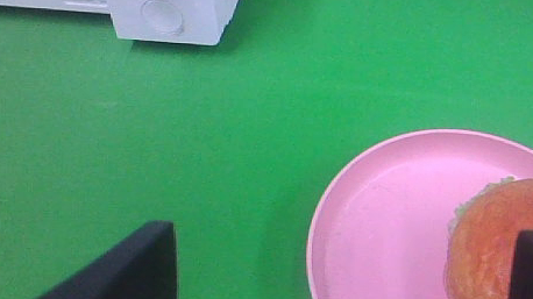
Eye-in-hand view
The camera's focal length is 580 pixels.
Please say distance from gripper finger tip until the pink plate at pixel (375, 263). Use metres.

0.272

